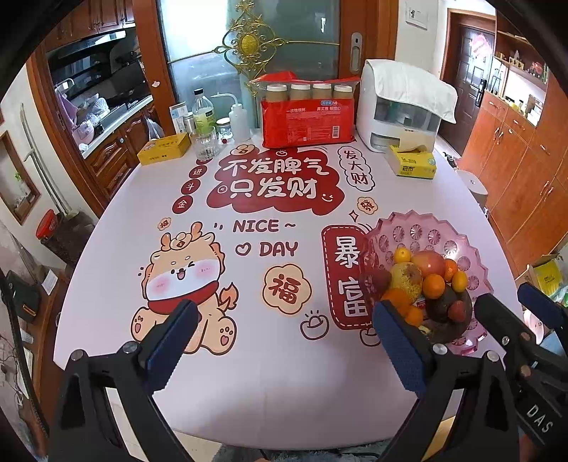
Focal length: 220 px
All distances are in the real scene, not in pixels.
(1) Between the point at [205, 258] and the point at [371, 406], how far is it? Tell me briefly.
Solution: Approximately 38.6 cm.
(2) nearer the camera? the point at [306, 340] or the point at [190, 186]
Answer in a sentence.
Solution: The point at [306, 340] is closest.
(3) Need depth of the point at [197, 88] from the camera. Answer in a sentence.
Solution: The camera is 61.5 cm from the point at [197, 88].
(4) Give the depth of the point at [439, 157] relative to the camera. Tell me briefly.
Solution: Approximately 61.3 cm.
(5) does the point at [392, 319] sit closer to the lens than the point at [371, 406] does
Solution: yes
